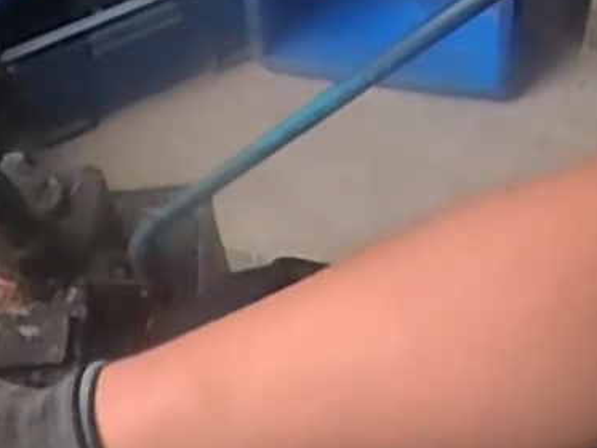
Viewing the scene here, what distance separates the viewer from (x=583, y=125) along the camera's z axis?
3.862 feet

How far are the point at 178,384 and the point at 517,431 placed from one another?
0.13 m

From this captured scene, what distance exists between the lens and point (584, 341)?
38.6 cm

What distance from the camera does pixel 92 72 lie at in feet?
3.71

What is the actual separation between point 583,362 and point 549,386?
1.5 centimetres

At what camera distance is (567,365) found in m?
0.39

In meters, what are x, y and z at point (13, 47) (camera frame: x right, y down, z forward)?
(-0.277, -0.172, 1.038)

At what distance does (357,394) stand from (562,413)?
76 mm

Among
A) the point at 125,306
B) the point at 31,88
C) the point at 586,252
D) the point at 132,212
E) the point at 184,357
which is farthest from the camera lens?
the point at 31,88

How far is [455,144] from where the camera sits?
1161mm

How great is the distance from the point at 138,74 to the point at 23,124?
0.445 ft

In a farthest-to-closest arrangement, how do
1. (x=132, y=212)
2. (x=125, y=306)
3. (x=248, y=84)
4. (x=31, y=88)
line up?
(x=248, y=84) > (x=31, y=88) > (x=132, y=212) > (x=125, y=306)

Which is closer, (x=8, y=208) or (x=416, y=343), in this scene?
(x=416, y=343)

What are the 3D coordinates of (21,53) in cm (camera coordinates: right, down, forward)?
(-27.0, -16.6, 104.1)

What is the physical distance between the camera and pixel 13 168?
2.365ft

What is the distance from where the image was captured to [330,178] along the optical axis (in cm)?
110.5

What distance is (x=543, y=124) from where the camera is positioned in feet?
3.84

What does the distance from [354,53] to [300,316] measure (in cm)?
86.4

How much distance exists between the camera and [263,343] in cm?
41.1

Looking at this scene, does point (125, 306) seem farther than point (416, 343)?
Yes

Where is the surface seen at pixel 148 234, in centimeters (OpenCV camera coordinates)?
(-9.0, 0.6, 64.1)

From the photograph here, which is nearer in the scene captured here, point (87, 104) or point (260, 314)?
point (260, 314)
